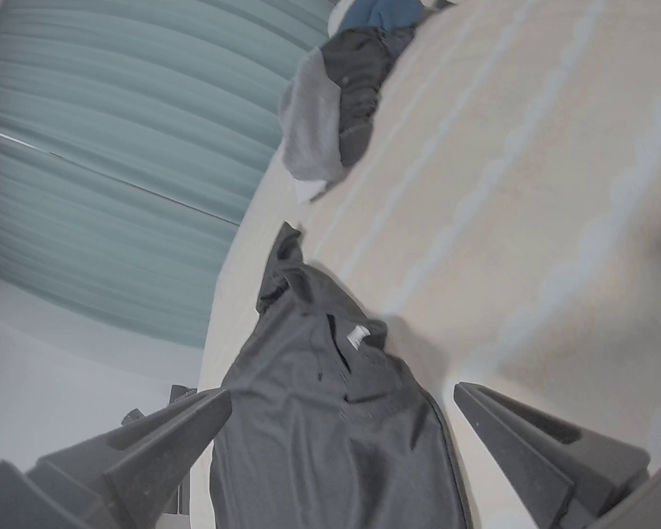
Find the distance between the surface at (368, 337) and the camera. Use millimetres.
153 millimetres
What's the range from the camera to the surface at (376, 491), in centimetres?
12.0 centimetres
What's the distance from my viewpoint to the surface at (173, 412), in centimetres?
6.2 centimetres
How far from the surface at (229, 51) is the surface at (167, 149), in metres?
0.687 metres
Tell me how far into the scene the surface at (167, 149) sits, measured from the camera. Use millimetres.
1273 millimetres
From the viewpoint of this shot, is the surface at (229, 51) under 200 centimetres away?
Yes
